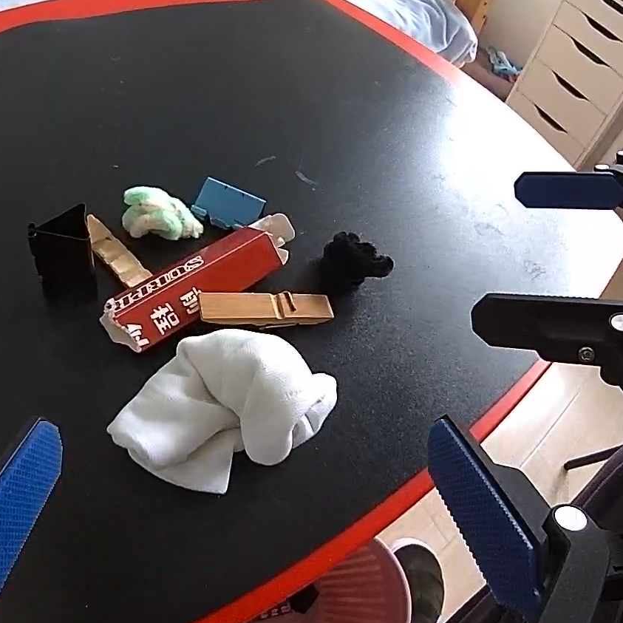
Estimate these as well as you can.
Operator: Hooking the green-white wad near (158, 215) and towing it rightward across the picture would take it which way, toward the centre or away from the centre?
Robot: toward the centre
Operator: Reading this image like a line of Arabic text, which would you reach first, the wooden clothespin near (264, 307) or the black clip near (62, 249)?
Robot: the wooden clothespin
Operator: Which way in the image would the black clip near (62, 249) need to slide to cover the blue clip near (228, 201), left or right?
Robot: right
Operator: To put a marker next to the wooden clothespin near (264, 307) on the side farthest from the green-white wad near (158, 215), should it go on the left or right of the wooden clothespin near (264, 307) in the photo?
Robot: right
